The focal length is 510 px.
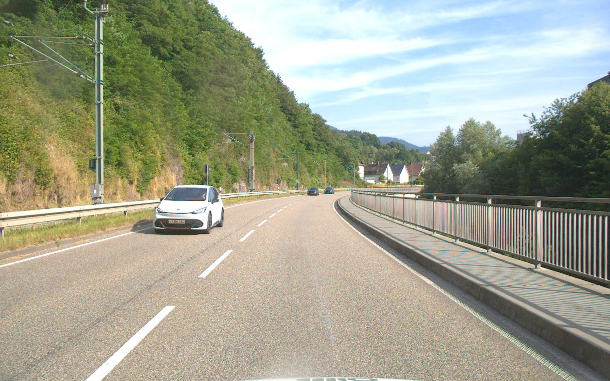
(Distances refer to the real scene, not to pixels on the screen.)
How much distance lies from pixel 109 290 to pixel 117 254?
13.5 feet

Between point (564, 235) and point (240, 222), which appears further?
point (240, 222)

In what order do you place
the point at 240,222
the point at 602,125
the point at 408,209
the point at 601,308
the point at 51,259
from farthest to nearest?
the point at 602,125
the point at 240,222
the point at 408,209
the point at 51,259
the point at 601,308

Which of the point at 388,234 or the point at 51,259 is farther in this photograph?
the point at 388,234

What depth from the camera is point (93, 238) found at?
47.7 ft

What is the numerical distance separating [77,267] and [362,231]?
437 inches

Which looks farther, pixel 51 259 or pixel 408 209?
pixel 408 209

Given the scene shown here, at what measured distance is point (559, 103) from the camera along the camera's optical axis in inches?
2465

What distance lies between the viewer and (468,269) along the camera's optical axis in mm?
8807

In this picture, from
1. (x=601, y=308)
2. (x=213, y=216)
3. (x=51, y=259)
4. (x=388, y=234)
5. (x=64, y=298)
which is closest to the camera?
(x=601, y=308)

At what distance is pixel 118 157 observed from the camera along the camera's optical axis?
42.3 meters

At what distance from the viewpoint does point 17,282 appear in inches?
316

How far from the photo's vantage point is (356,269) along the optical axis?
388 inches

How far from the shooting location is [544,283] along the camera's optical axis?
753 cm

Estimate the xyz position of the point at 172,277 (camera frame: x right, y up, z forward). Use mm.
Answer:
(-2306, -1442, 8594)

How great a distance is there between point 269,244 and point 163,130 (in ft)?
138

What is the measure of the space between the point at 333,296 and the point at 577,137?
5176 centimetres

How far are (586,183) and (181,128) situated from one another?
1733 inches

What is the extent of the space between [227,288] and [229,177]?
71871mm

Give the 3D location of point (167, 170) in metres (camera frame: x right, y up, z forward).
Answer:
(-14.94, 1.67, 53.65)

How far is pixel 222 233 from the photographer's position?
16.8m

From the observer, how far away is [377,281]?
859 cm

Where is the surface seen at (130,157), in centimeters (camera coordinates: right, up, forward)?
(-1618, 263, 4631)
